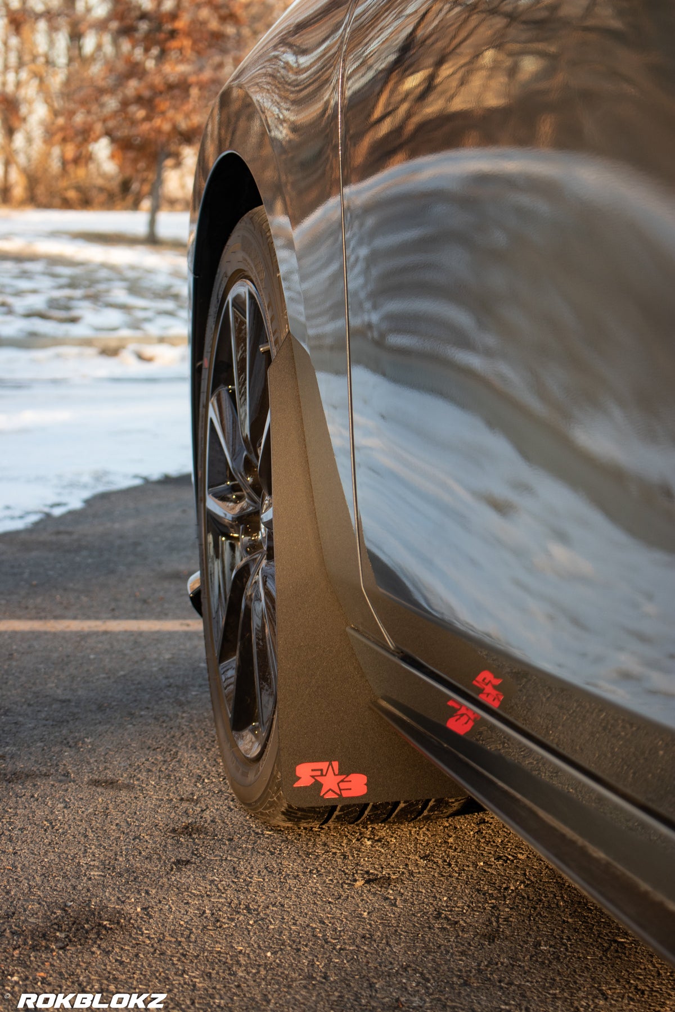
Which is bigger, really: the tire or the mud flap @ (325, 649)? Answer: I'd go with the tire.
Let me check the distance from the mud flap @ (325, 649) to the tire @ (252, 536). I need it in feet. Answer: Estimated: 0.9 feet.
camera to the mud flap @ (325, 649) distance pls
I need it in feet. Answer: About 5.3 feet from the camera.
